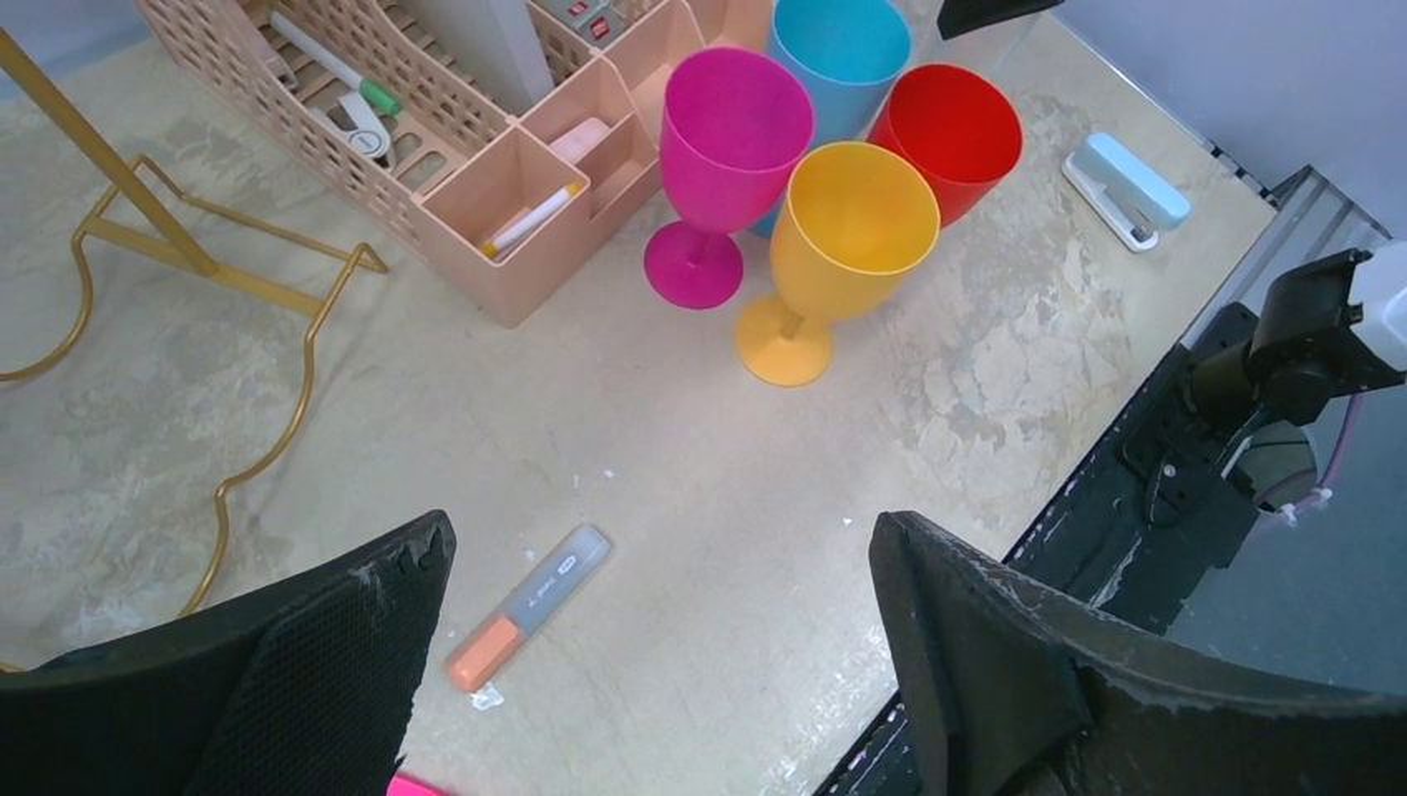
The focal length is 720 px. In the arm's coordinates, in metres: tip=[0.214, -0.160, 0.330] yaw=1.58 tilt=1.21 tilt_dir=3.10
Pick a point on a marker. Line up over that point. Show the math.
Marker: pixel (550, 584)
Spot straight below the gripper: (621, 629)
Gap right in the picture ≈ -0.045 m
Gap up in the picture ≈ 0.024 m
Picture right, in the arm's axes = (cos(yaw), sin(yaw)) = (cos(1.58), sin(1.58)) = (-0.009, 1.000)
Picture up, in the arm's axes = (-sin(yaw), cos(yaw)) = (-1.000, -0.009)
Move = gap right · picture right + gap up · picture up = -0.045 · (-0.009, 1.000) + 0.024 · (-1.000, -0.009) = (-0.024, -0.045) m
New position = tip + move = (0.214, -0.160) + (-0.024, -0.045) = (0.190, -0.205) m
Distance to move = √((-0.024)² + (-0.045)²) = 0.051 m
Lined up before moving (within 0.02 m)? 0.051 ≥ 0.02, so no
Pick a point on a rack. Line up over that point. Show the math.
Rack: pixel (477, 169)
Spot straight below the gripper: (621, 629)
Gap right in the picture ≈ -0.107 m
Gap up in the picture ≈ 0.262 m
Picture right, in the arm's axes = (cos(yaw), sin(yaw)) = (cos(1.58), sin(1.58)) = (-0.009, 1.000)
Picture up, in the arm's axes = (-sin(yaw), cos(yaw)) = (-1.000, -0.009)
Move = gap right · picture right + gap up · picture up = -0.107 · (-0.009, 1.000) + 0.262 · (-1.000, -0.009) = (-0.261, -0.109) m
New position = tip + move = (0.214, -0.160) + (-0.261, -0.109) = (-0.047, -0.269) m
Distance to move = √((-0.261)² + (-0.109)²) = 0.283 m
Lined up before moving (within 0.02 m)? 0.283 ≥ 0.02, so no
